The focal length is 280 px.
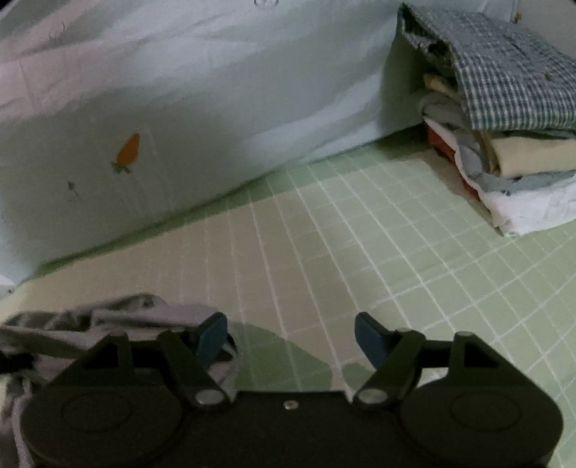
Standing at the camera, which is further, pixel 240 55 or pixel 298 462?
pixel 240 55

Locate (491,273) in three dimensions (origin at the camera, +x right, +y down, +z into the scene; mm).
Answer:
(230, 42, 250)

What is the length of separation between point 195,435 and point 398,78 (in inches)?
20.42

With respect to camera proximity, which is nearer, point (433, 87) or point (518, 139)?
point (518, 139)

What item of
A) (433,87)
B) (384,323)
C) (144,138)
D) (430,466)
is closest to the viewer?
(430,466)

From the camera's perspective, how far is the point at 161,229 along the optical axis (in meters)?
0.431

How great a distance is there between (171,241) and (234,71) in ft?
0.869

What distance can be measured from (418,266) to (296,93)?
0.285 m

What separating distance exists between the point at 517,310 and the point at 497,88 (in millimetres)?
238

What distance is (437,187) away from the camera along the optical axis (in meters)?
0.379

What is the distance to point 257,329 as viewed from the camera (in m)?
0.268

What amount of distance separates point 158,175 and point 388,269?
331mm

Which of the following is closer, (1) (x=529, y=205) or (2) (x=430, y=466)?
(2) (x=430, y=466)

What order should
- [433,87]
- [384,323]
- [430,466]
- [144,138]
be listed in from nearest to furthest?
1. [430,466]
2. [384,323]
3. [144,138]
4. [433,87]

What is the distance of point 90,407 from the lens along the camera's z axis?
0.040 m

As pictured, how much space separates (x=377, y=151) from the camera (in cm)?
49.1

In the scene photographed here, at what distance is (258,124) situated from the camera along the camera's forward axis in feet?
1.236

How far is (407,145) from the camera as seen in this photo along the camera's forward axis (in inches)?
19.35

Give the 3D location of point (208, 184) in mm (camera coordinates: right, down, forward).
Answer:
(-123, -77, 412)

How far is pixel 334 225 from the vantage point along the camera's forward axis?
361 millimetres

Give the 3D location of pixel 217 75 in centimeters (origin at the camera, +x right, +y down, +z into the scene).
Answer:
(-8.7, -19.5, 29.3)

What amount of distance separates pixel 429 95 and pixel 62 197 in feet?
2.001

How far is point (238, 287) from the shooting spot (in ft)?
1.033
